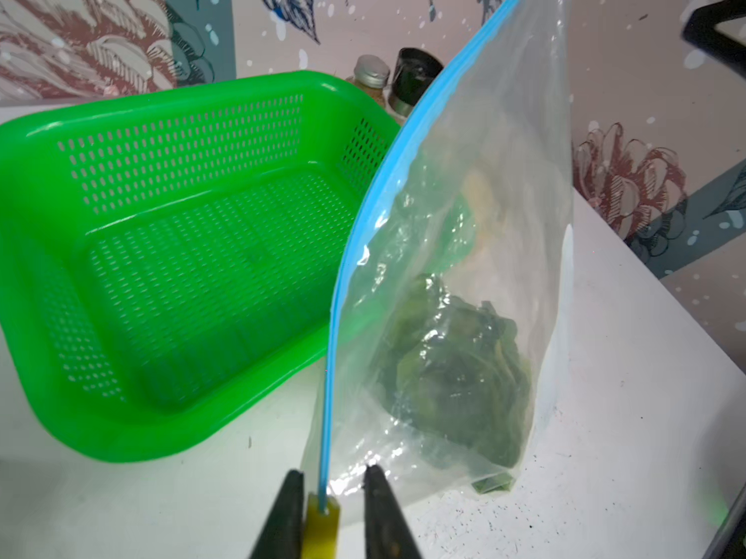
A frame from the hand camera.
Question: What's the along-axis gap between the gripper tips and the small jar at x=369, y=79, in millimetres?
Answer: 396 millimetres in the pointing direction.

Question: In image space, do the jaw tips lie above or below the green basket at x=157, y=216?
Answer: In the image, the jaw tips are below the green basket at x=157, y=216.

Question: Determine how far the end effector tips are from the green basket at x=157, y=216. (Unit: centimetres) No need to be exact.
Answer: About 34 centimetres.

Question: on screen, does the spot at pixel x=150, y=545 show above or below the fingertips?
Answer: The spot at pixel x=150, y=545 appears below the fingertips in the picture.

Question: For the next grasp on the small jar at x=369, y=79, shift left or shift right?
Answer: right

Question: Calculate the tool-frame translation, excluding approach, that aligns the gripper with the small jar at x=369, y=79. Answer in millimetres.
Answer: You'd move 48 millimetres right and 118 millimetres up.

